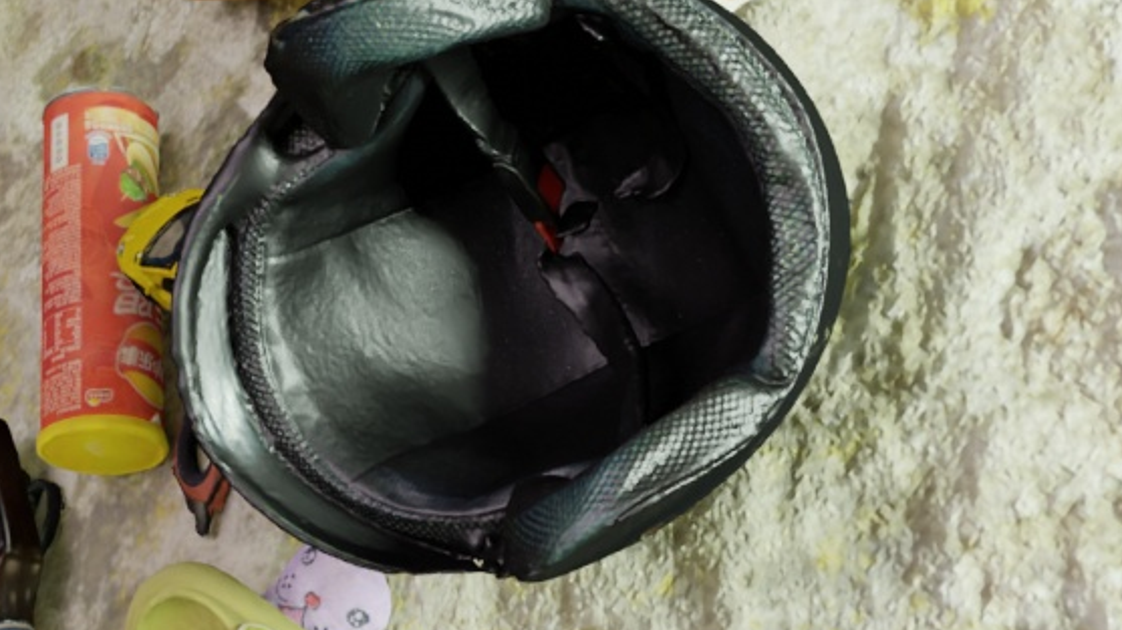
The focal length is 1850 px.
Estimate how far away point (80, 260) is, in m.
1.008
